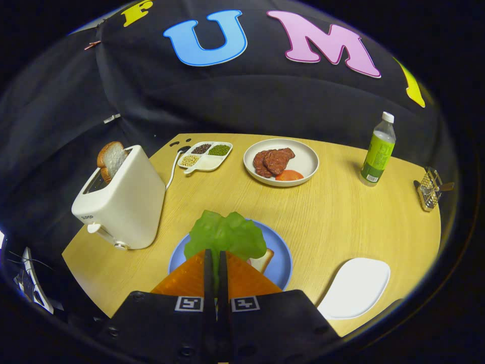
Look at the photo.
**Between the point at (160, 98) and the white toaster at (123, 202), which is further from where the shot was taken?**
The point at (160, 98), by depth.

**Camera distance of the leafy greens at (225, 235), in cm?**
The leafy greens at (225, 235) sits about 15.0 cm away.

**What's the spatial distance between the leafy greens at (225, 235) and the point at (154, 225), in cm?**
I get 21.4 cm.

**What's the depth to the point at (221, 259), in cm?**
11.7 cm from the camera.

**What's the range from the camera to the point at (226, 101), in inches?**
It's about 22.0 in away.

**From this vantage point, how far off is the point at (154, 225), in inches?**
Estimated at 11.3 in.

